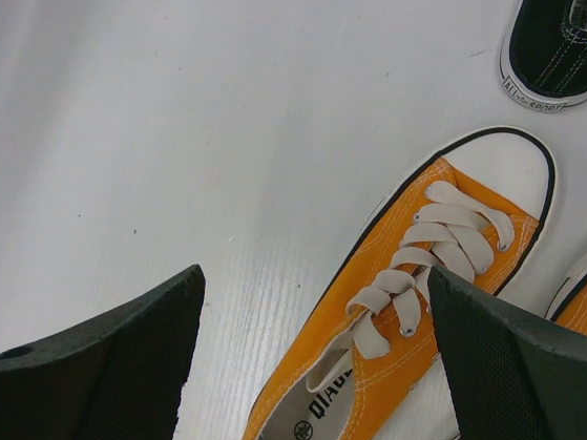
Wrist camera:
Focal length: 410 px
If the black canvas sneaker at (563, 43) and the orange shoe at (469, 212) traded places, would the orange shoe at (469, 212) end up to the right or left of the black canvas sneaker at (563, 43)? Right
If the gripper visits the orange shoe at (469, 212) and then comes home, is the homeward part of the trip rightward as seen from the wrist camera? No
